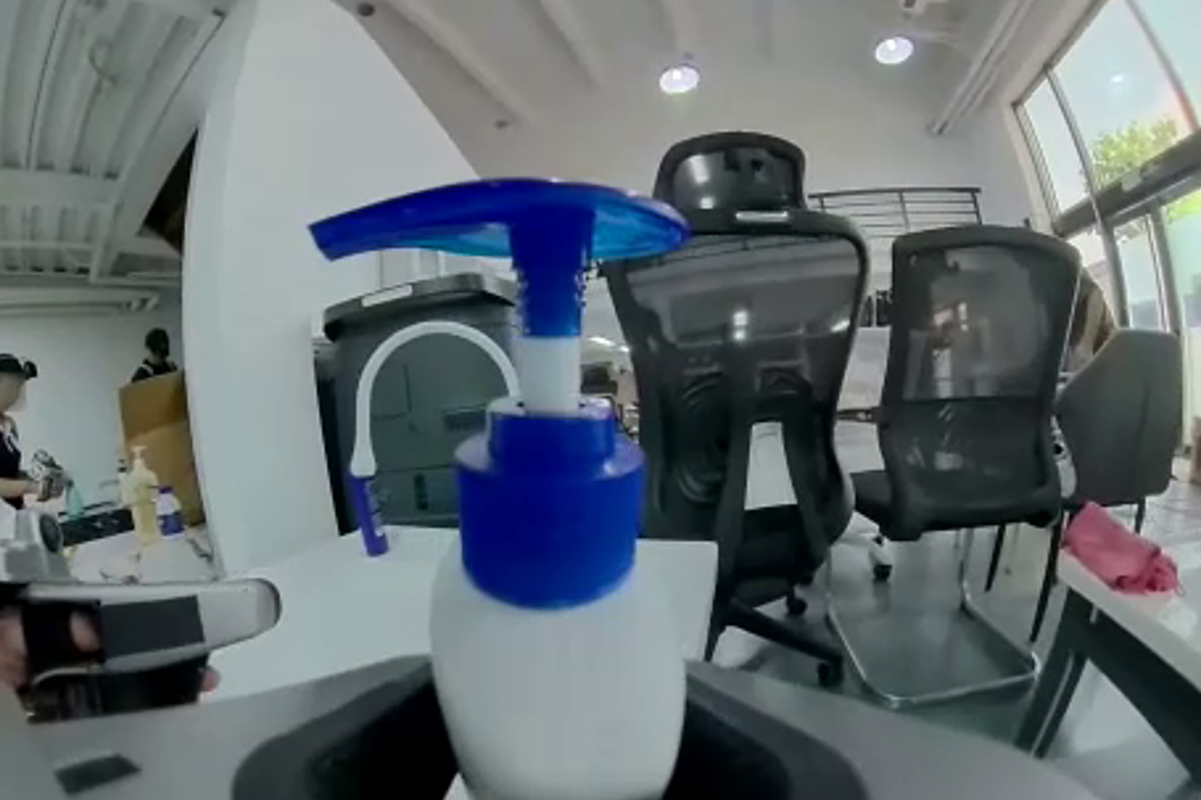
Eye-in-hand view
**depth of the blue cap located at (552, 487)
(in inches)**
2.4

**Measure the width of the blue cap located at (552, 487) from the image. (in inches)**
1.3

**dist the blue cap located at (552, 487) to the bottle located at (558, 666), in inches?**
1.2

**I'd like the distance from the camera to the bottle located at (558, 666). (in inches)**
2.5

